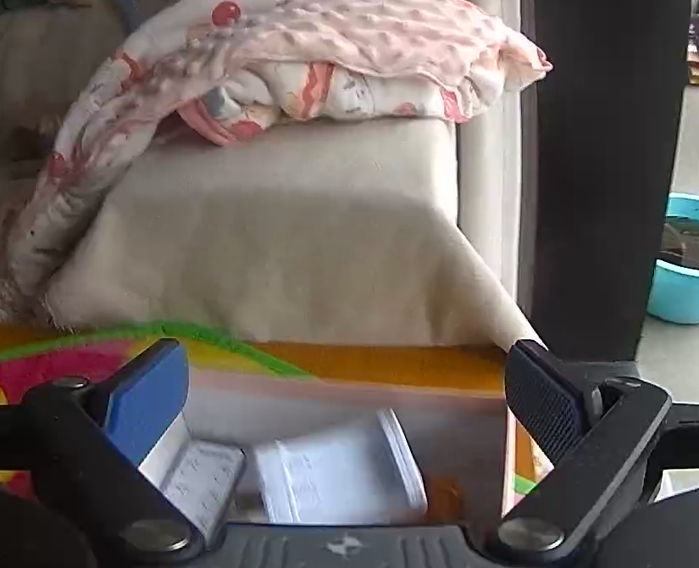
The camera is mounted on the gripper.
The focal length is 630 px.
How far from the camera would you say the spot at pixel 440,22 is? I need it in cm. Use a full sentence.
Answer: The z-distance from the camera to the spot at pixel 440,22 is 44.3 centimeters.
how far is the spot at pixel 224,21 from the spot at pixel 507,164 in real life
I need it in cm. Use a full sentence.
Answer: The distance separating the spot at pixel 507,164 and the spot at pixel 224,21 is roughly 38.1 centimeters.
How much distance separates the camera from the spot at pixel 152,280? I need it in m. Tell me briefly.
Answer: The depth of the spot at pixel 152,280 is 0.472 meters.
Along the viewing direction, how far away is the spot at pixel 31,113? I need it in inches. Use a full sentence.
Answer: From the viewpoint of this photo, the spot at pixel 31,113 is 36.0 inches away.
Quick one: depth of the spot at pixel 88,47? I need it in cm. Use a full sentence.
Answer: In camera coordinates, the spot at pixel 88,47 has a depth of 100.7 centimeters.
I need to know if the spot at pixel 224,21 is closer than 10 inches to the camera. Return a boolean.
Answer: False
